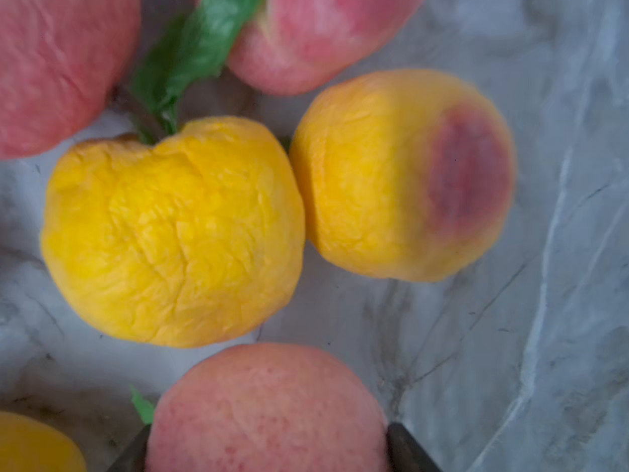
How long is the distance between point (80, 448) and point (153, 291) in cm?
11.4

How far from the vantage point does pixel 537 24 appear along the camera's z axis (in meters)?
0.182

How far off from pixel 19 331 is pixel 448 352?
211 millimetres

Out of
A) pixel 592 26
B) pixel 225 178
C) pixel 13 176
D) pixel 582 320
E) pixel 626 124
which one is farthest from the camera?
pixel 582 320

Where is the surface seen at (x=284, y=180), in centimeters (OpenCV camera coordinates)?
(-0.9, -1.4, 9.3)

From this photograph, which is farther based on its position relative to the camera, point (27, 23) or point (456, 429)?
point (456, 429)

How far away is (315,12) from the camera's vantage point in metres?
0.081

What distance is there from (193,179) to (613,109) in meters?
0.242

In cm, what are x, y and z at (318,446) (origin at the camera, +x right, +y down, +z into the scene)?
(0.0, 4.3, 7.3)

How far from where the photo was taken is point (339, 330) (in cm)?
17.3

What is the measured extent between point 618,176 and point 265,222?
0.240 m

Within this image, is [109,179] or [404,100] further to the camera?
[404,100]

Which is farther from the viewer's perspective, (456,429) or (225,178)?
(456,429)

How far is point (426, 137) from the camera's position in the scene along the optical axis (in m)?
0.096

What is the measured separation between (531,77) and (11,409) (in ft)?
0.907

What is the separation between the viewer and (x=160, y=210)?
0.074 metres

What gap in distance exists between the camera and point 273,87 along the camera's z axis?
11.0 cm

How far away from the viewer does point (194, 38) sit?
91 millimetres

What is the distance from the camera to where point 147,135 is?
85mm

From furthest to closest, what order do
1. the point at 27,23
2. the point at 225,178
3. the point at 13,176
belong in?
the point at 13,176 > the point at 225,178 > the point at 27,23

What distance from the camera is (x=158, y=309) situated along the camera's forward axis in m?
0.079

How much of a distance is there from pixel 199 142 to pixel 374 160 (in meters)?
0.047

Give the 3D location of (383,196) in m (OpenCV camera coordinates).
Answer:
(0.018, -0.010, 0.098)
